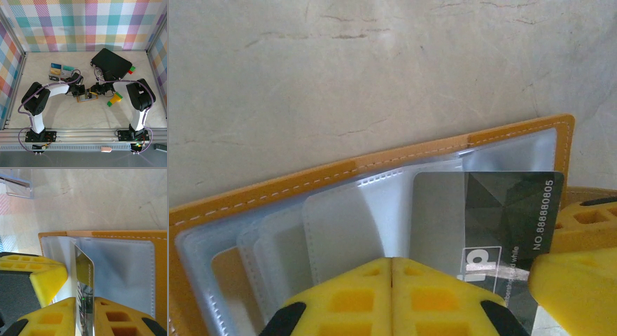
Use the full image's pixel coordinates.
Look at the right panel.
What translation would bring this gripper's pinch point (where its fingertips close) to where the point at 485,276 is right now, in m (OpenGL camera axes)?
(0.034, -0.004, -0.006)

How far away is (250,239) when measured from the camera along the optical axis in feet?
0.241

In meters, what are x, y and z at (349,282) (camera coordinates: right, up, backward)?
(-0.011, -0.030, -0.073)

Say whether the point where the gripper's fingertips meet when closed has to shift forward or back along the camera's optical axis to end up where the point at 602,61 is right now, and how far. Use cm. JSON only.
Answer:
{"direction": "forward", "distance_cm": 4.1}

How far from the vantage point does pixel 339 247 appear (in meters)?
0.085

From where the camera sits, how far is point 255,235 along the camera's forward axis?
74mm

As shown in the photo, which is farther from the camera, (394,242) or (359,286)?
(394,242)

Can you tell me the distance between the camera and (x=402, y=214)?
0.304 ft

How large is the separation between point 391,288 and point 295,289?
0.107 feet

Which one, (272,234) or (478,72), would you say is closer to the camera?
(272,234)

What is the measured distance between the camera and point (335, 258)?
8.5 cm

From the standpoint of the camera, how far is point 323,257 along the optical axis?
0.272 ft

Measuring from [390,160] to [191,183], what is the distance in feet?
0.182

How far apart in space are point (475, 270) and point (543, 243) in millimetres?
25

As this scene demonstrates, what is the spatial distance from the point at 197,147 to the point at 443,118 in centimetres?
7.5

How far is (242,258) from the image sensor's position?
0.240 feet

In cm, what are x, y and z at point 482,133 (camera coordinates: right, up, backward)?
(3.6, 1.4, -10.7)

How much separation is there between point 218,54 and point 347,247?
6.2 cm

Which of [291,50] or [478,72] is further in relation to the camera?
[478,72]

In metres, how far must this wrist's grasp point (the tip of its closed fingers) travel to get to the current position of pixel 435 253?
0.017

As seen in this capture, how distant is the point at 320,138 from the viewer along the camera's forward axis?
0.081m

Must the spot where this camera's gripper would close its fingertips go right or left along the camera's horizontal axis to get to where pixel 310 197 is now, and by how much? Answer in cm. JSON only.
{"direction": "left", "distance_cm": 2.3}

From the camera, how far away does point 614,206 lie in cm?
10.9

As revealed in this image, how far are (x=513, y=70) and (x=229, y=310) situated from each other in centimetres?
12.6

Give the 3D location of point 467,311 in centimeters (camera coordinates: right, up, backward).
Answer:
(1.7, -3.1, -5.9)
